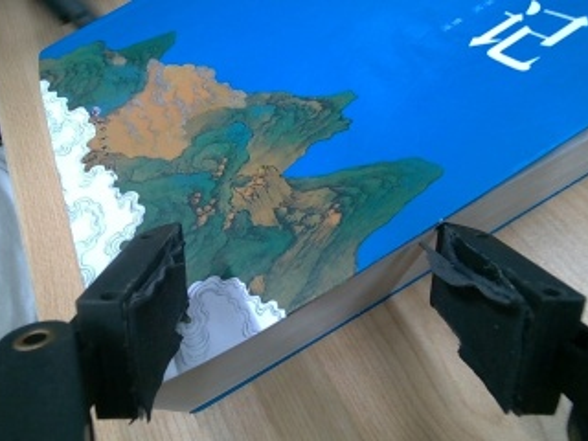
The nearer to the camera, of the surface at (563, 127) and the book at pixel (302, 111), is the surface at (563, 127).
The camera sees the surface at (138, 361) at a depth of 6.2 cm.
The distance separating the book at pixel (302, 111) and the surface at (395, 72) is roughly 3.1 cm.
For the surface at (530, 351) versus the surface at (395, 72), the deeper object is the surface at (395, 72).
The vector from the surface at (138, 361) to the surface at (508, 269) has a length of 6.3 cm.
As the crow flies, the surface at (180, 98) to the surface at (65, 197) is 5.1 cm.
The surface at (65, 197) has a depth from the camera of 12.4 cm.
